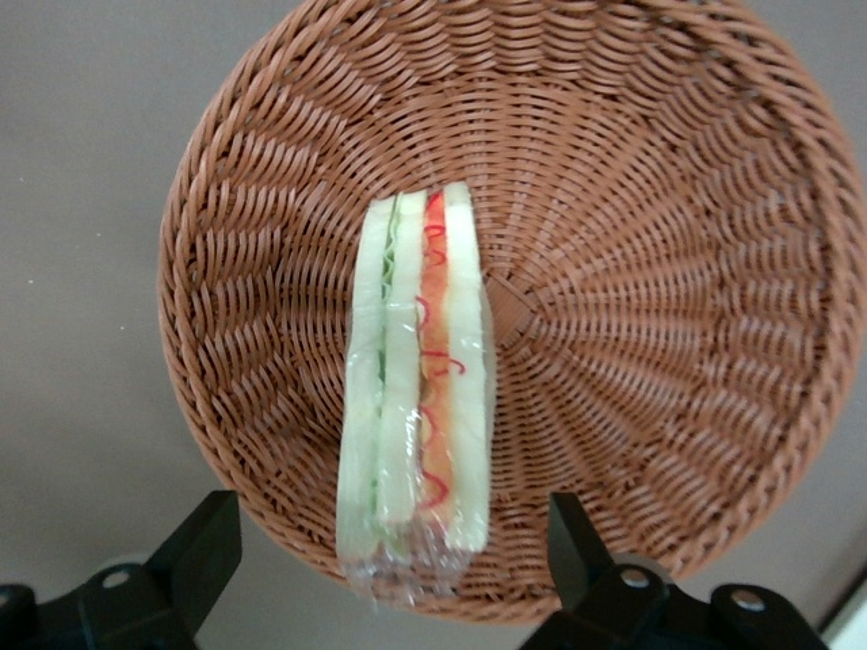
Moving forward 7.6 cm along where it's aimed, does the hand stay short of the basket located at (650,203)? yes
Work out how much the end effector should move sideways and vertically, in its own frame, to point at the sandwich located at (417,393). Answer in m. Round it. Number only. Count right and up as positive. [0.01, 0.03]
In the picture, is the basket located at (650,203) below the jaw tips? no
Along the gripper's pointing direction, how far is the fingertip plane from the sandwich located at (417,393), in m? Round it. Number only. 0.02
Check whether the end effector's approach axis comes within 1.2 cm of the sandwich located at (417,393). no
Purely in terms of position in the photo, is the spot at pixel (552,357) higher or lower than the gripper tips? higher
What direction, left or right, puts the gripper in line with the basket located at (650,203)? right
